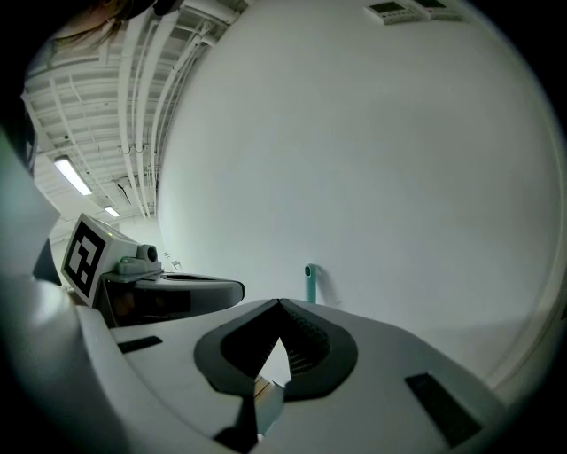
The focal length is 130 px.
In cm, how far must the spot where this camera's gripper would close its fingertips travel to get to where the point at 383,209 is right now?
20.7

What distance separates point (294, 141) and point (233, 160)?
227mm

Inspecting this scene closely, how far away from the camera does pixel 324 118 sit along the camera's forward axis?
0.209 metres

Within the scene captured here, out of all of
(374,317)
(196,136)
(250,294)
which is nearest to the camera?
(374,317)

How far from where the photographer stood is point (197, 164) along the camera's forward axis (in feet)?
1.895

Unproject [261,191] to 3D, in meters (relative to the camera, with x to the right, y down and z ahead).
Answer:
(-0.053, -0.093, 0.337)

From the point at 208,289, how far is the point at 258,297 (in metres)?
0.391

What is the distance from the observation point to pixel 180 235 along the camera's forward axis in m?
1.107

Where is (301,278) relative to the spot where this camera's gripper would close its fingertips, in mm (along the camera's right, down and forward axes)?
(54, 69, 203)

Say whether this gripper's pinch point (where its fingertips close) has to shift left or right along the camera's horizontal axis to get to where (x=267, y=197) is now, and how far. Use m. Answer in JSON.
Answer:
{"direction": "left", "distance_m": 0.029}

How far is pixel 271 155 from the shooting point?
11.74 inches

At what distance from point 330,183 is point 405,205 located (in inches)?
5.17

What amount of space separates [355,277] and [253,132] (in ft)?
1.397

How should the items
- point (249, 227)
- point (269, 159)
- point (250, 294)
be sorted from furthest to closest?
1. point (250, 294)
2. point (249, 227)
3. point (269, 159)

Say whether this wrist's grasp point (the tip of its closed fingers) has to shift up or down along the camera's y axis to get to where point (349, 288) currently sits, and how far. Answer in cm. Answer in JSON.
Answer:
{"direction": "down", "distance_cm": 7.0}

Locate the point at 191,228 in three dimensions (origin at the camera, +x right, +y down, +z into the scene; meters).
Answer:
(-0.600, 0.002, 0.794)

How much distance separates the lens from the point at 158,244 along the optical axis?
337.0cm

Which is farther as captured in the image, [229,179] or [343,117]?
[229,179]

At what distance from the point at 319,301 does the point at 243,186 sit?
0.370m

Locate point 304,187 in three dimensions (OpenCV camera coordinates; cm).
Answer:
(4.5, -8.3, 26.5)

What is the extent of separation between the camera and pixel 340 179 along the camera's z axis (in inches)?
8.66

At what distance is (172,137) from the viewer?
0.920 metres

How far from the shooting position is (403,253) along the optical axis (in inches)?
6.93

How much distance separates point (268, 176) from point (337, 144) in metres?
0.171

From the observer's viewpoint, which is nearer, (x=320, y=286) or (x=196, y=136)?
(x=320, y=286)

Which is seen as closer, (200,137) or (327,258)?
(327,258)

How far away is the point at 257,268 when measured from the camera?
16.15 inches
